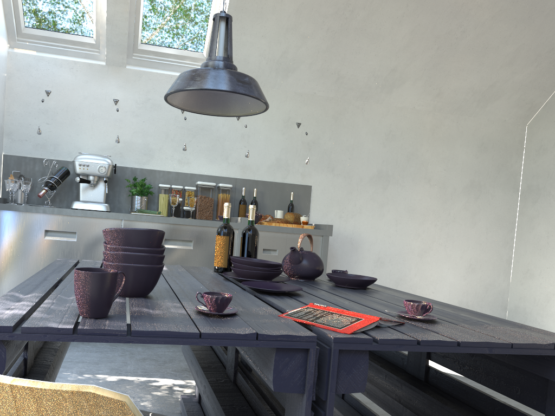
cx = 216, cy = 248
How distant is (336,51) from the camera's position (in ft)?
14.1

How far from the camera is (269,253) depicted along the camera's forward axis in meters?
4.09

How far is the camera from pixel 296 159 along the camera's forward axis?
15.2ft

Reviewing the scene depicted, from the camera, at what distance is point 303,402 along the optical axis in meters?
1.12

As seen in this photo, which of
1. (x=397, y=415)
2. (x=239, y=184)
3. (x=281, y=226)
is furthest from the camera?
(x=239, y=184)

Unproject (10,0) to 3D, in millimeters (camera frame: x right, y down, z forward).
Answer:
(-1666, -2006, 3829)

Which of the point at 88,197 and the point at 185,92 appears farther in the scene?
the point at 88,197

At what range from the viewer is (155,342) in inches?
40.5

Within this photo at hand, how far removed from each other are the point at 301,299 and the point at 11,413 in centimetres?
117

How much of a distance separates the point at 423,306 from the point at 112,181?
3374 millimetres

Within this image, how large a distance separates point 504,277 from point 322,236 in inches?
97.6

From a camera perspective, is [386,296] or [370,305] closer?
[370,305]

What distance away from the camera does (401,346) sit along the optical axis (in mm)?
1147

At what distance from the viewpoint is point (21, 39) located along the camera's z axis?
411 cm

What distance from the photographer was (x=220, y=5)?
402 centimetres

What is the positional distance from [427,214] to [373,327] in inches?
163

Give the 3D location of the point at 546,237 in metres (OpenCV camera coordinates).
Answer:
(3.32, -0.11, 4.81)

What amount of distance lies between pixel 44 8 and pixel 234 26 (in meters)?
1.61

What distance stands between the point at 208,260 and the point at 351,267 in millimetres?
1673

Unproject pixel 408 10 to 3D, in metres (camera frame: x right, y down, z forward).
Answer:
(1.64, -2.04, 4.05)

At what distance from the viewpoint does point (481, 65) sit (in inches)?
178

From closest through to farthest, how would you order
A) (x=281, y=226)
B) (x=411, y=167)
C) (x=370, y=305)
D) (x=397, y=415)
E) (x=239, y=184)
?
(x=370, y=305) → (x=397, y=415) → (x=281, y=226) → (x=239, y=184) → (x=411, y=167)

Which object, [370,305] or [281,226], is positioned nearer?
[370,305]
